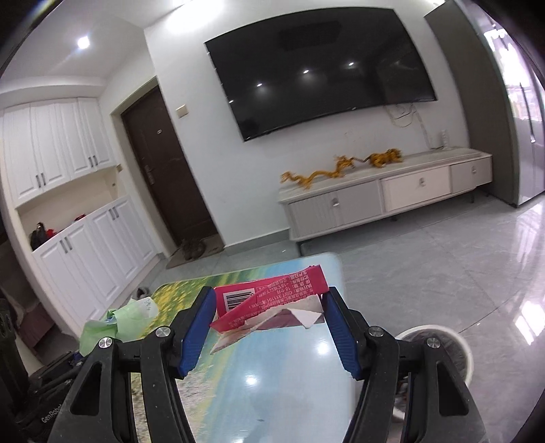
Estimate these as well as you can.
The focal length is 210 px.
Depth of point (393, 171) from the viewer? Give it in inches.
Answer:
Roughly 41.9 in from the viewpoint.
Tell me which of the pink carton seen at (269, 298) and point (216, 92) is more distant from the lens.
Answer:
Point (216, 92) is the farther one.
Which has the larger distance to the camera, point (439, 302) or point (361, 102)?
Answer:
Looks like point (361, 102).
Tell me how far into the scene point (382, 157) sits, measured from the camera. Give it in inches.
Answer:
Estimated at 45.8 in.
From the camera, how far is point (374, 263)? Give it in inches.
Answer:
40.9 in.
